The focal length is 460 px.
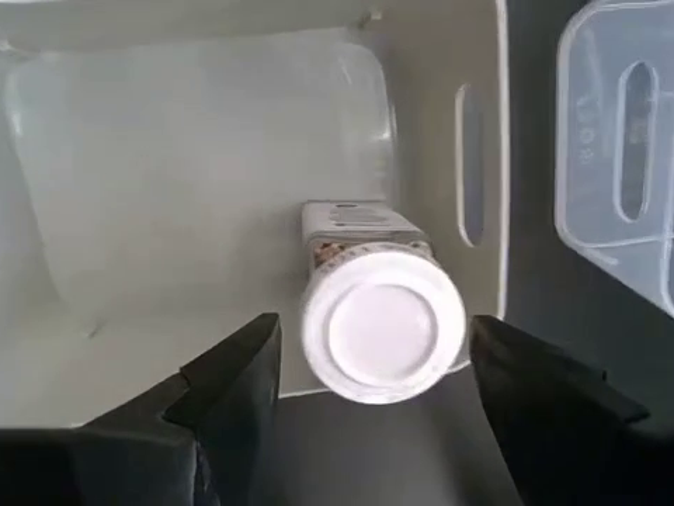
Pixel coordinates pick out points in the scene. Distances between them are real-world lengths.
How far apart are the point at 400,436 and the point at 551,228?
0.142m

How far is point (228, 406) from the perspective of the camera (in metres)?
0.070

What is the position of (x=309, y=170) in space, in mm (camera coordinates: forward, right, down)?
(212, -13, -38)

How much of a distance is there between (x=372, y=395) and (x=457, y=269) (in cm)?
7.4

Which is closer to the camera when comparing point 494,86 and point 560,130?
point 494,86

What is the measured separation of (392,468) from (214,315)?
14.2cm

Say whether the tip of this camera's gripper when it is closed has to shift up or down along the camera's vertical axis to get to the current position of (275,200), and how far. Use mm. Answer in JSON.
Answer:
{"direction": "up", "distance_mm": 44}

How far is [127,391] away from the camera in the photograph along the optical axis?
19.9 centimetres

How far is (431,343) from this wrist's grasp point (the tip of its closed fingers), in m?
0.019

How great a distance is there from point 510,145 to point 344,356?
0.157m

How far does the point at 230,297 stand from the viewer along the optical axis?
22.4cm

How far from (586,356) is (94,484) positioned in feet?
0.926

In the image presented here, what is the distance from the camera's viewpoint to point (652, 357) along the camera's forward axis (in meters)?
0.269

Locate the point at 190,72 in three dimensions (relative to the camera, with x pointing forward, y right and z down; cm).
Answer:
(19.3, -6.3, -7.7)

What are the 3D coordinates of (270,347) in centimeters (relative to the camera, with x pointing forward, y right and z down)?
(9.3, -1.4, 1.9)

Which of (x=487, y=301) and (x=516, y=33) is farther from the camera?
(x=516, y=33)

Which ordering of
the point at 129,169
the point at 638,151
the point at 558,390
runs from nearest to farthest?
the point at 558,390 → the point at 129,169 → the point at 638,151

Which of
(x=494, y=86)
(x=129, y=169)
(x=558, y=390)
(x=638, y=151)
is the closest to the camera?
(x=558, y=390)

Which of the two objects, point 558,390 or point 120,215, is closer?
point 558,390

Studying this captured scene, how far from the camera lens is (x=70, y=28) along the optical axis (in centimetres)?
17.1

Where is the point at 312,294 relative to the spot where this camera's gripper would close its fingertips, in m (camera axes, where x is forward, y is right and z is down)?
(0.003, -0.015, -0.009)

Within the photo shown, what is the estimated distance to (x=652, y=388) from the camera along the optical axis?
0.275 meters

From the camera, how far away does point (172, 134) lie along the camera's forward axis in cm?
19.8

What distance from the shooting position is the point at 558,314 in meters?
0.253

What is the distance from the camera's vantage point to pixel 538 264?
9.56 inches

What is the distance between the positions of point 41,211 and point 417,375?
179 millimetres

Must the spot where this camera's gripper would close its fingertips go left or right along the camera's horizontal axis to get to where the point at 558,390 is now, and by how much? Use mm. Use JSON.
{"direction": "right", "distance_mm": 26}
